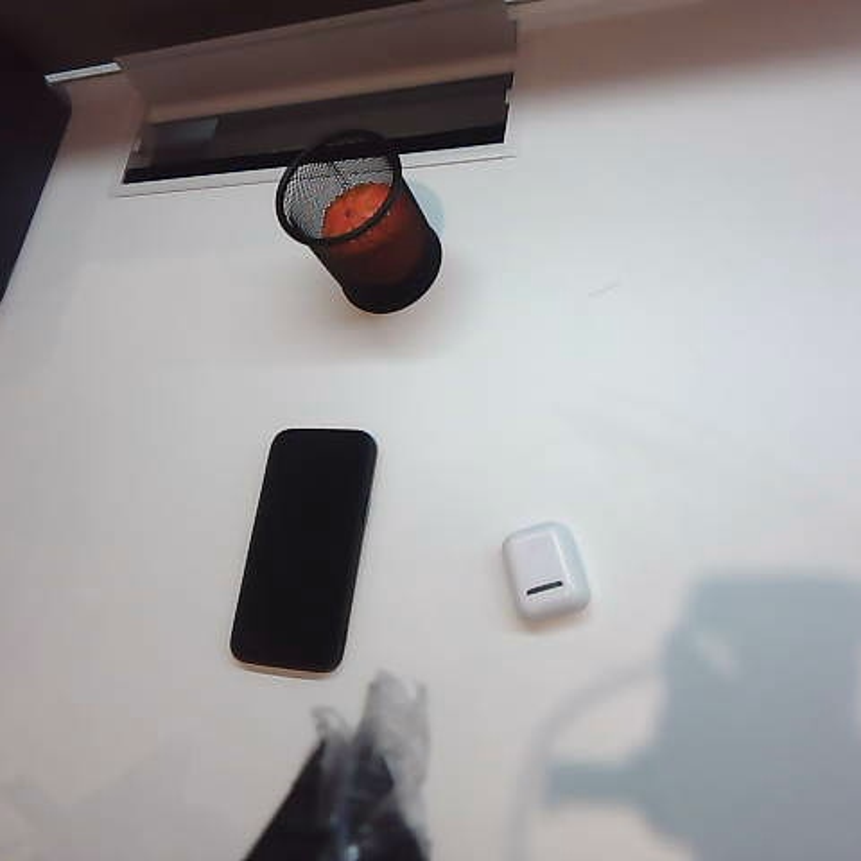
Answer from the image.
Does the small white wireless headphone case at x=546, y=567 lie left or right of the jaws?
Answer: Right
Looking down the gripper's axis, how far ahead of the tips is the small white wireless headphone case at x=546, y=567 (cm)?
Answer: Approximately 30.4 cm
